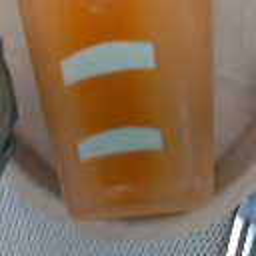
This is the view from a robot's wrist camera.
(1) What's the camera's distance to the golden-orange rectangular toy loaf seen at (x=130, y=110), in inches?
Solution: 2.5 in
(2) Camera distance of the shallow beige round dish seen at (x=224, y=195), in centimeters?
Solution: 8.6 cm
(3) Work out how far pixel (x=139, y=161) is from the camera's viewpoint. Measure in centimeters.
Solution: 6.8 cm
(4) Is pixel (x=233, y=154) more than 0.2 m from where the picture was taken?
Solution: no
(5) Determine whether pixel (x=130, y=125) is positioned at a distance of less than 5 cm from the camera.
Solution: no
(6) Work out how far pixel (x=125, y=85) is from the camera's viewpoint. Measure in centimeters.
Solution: 6.2 cm
